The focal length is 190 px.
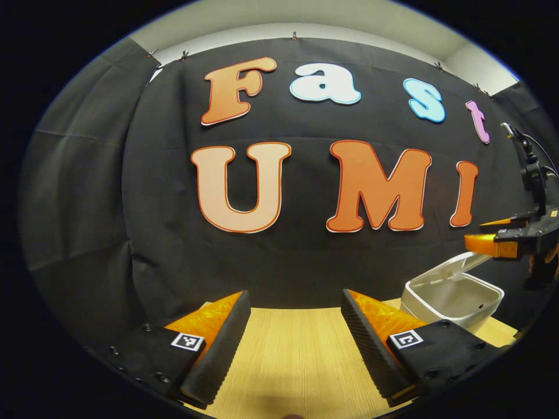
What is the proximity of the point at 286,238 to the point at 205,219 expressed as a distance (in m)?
0.271

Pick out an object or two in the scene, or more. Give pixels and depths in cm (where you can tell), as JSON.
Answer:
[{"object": "small square black-and-white marker", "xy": [187, 341]}, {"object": "dark upright mast", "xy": [529, 169]}, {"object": "thin cable", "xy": [557, 177]}, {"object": "wooden desk", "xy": [299, 349], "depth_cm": 36.4}]

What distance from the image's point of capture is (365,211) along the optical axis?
0.514 m

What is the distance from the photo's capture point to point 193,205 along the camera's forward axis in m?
0.579

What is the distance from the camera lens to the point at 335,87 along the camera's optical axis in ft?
1.612

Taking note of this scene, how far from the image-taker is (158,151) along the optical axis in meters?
0.533

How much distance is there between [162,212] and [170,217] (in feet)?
0.110

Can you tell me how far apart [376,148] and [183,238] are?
0.728 metres

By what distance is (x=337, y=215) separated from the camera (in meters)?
0.524

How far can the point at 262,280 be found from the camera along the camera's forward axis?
0.571 meters

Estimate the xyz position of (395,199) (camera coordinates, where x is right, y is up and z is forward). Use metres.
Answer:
(0.360, 0.038, 0.498)

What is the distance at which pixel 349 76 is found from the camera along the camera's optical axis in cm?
47.5

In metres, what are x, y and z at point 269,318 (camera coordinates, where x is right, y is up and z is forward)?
(-0.041, -0.416, 0.527)

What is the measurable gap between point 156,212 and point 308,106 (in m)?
0.637

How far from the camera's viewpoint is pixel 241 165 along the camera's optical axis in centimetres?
55.0
